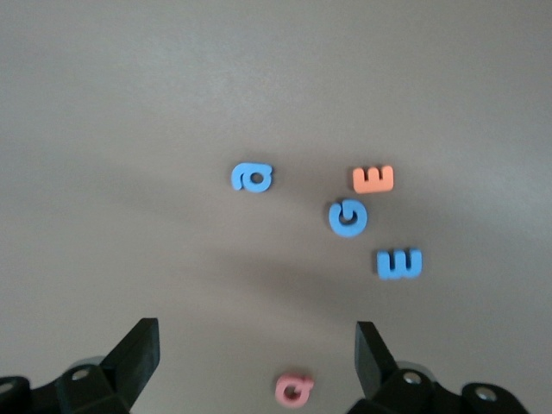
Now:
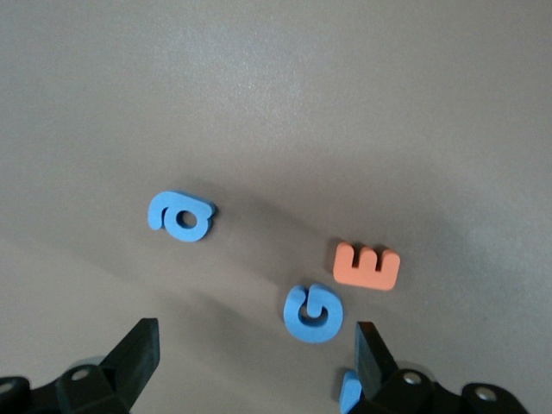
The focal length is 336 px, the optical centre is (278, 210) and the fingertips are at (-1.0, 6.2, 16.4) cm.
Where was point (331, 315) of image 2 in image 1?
[359, 215]
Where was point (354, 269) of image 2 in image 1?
[366, 182]
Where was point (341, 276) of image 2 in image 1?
[360, 189]
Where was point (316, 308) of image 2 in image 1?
[349, 213]
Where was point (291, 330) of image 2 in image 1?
[336, 231]
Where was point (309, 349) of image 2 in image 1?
[350, 241]
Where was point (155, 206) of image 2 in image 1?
[235, 174]
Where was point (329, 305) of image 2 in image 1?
[356, 209]
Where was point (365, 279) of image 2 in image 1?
[374, 187]
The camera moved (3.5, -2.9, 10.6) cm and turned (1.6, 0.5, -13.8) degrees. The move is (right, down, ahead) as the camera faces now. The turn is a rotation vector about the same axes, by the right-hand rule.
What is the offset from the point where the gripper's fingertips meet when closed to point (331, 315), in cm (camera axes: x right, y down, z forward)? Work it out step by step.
Same point in image 1: (359, 215)
Lens distortion: small
With the camera's turn undone = (359, 215) rotated by (-1.6, -0.5, 13.8) degrees = (351, 243)
Shift in y = 243 - 315 = -72 px
Pixels from centre = 243 - 210 = 33 px
Depth = (focal length × move down - pixels from centre × move ahead) / shift = (336 × (-2.9) - 33 × 10.6) / (-72) = (-974.4 - 349.8) / (-72) = -1324.2 / (-72) = 18.4 cm
Right of the camera = (x - centre x) × depth / focal length = (331 - 278) × 18.4 / 336 = 2.9 cm
Down from the camera = (y - centre y) × depth / focal length = (315 - 210) × 18.4 / 336 = 5.7 cm
Offset = (right, down, depth) - fingertips = (2.9, 5.7, 18.4) - (-1.0, 6.2, 16.4) = (3.9, -0.5, 2.0) cm
Between the fingers? no
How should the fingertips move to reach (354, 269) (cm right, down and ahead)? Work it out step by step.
Same point in image 1: (366, 182)
Lens distortion: small
With the camera's turn undone = (366, 182) rotated by (-1.6, -0.5, 13.8) degrees = (366, 213)
Shift in y = 213 - 269 = -56 px
Pixels from centre = 213 - 210 = 3 px
Depth = (focal length × move down - pixels from centre × move ahead) / shift = (336 × (-2.9) - 3 × 10.6) / (-56) = (-974.4 - 31.8) / (-56) = -1006.2 / (-56) = 18.0 cm
Right of the camera = (x - centre x) × depth / focal length = (354 - 278) × 18.0 / 336 = 4.1 cm
Down from the camera = (y - centre y) × depth / focal length = (269 - 210) × 18.0 / 336 = 3.2 cm
Offset = (right, down, depth) - fingertips = (4.1, 3.2, 18.0) - (-1.0, 6.2, 16.4) = (5.1, -3.0, 1.6) cm
Between the fingers? no
